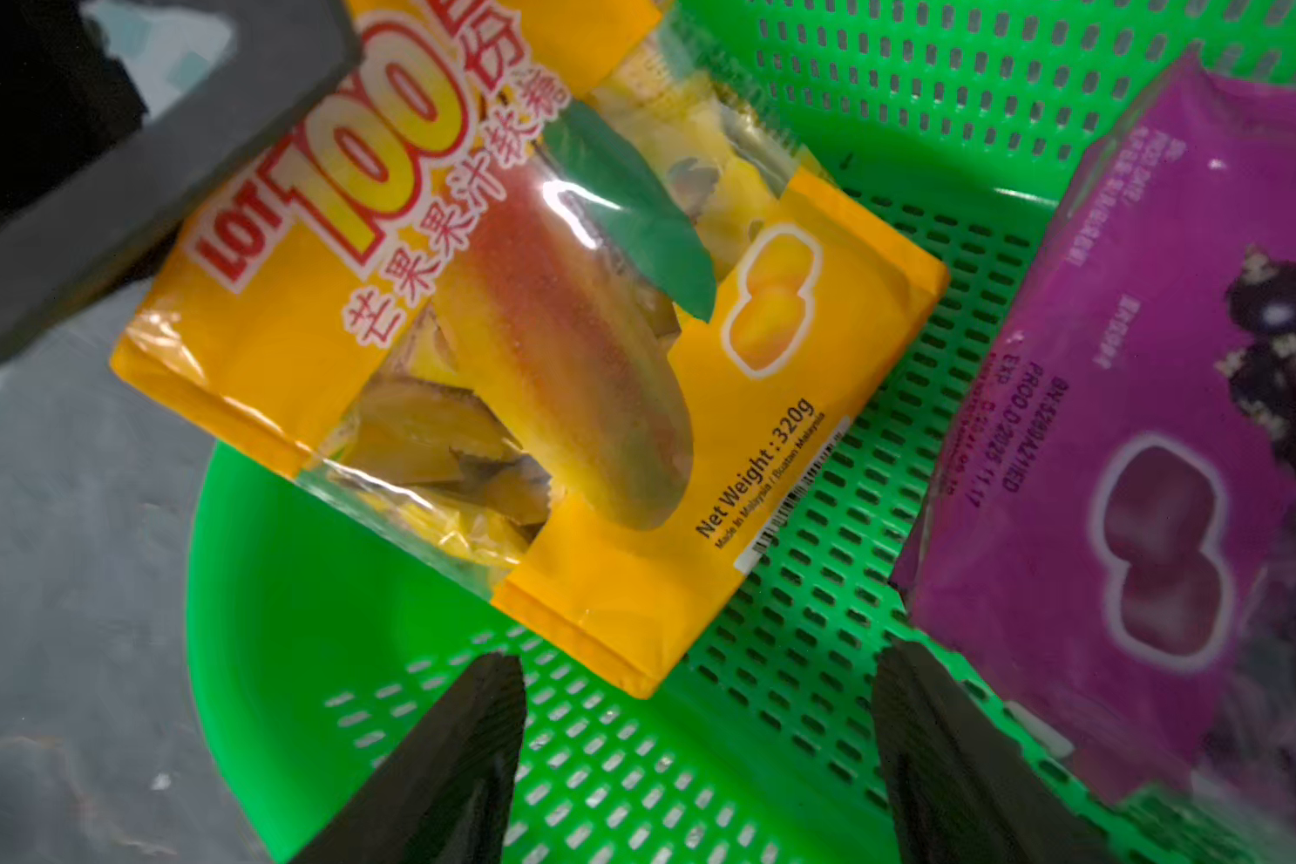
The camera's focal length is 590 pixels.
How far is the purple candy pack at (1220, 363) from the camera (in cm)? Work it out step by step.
True size: about 12.9 cm
Edge pixels: (1220, 78), (1220, 775)
Size in the image = 775 - 78 = 697 px
Depth = focal length * true size / size in the image = 590 * 12.9 / 697 = 10.9 cm
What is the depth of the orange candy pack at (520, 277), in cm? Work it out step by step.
True size: about 12.5 cm
Edge pixels: (367, 524), (682, 17)
Size in the image = sqrt((682 - 367)^2 + (524 - 17)^2) = 597 px
Depth = focal length * true size / size in the image = 590 * 12.5 / 597 = 12.4 cm
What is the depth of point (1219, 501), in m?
0.113
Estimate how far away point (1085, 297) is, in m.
0.125
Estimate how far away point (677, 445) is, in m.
0.143
